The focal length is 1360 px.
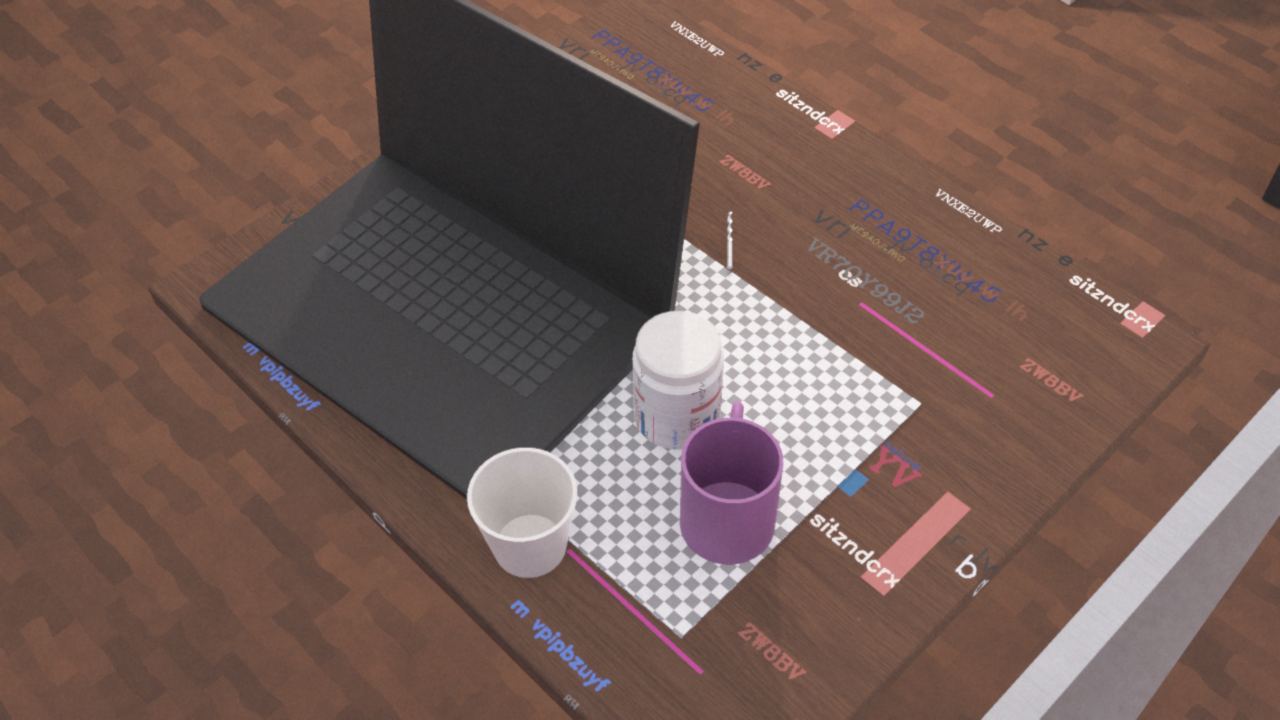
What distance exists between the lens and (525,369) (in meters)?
1.166

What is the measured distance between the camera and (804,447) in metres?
1.130

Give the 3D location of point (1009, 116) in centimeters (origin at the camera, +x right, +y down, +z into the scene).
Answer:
(67.3, -44.3, 247.1)

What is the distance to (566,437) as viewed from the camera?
1.138 m

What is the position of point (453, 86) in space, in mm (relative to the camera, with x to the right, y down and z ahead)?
(-165, -241, 1198)

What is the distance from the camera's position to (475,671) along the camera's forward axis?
1821 mm

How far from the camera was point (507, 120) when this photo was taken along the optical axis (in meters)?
1.176

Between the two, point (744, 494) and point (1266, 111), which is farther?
point (1266, 111)

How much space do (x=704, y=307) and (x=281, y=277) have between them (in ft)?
1.264

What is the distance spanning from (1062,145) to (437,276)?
1.548m

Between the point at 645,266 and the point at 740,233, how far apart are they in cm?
15.1

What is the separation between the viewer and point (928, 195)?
4.291 ft

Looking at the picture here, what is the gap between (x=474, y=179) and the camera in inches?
49.39

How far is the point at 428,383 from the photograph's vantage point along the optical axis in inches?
45.63

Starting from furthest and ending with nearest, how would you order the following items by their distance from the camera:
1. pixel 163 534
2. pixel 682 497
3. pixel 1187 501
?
pixel 163 534, pixel 682 497, pixel 1187 501

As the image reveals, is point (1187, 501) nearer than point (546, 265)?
Yes

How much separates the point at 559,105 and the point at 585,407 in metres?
0.252

